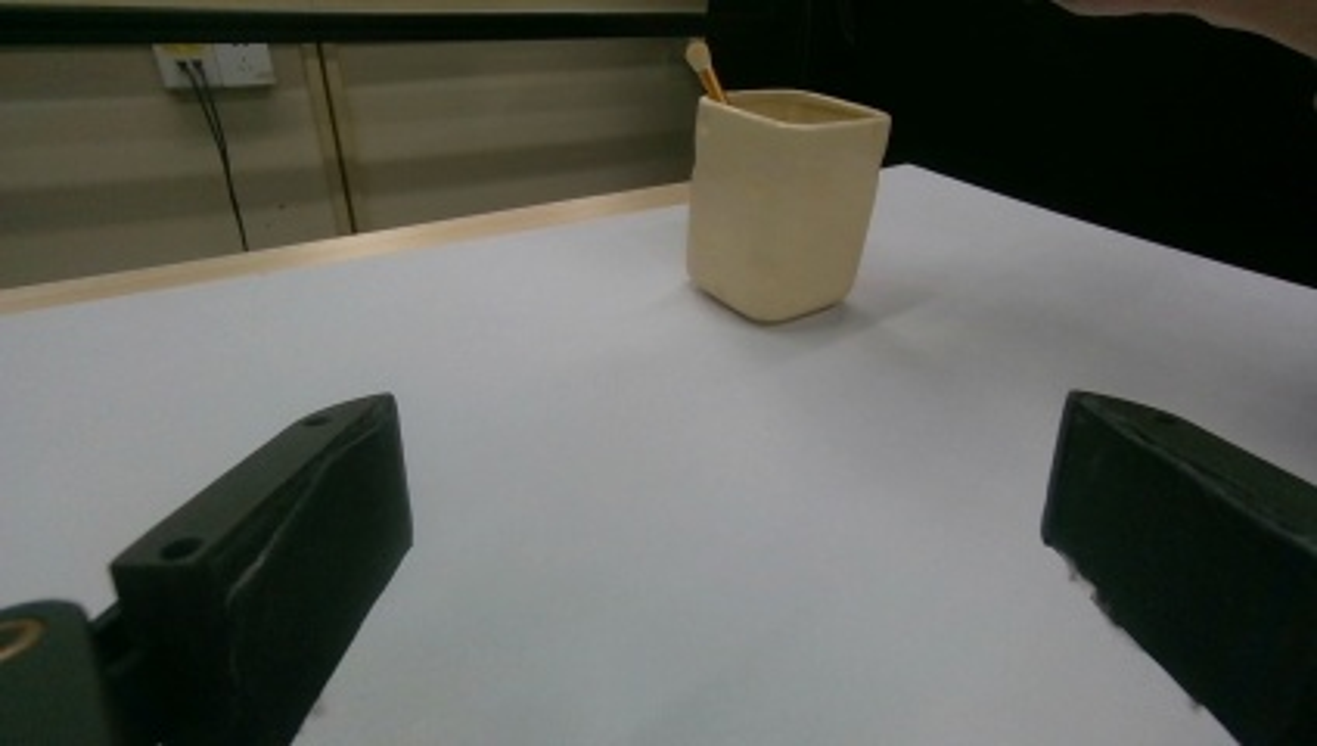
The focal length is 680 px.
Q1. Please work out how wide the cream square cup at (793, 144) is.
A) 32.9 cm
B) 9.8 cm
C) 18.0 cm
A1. B

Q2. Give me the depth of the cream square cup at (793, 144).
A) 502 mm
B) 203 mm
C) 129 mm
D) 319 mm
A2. D

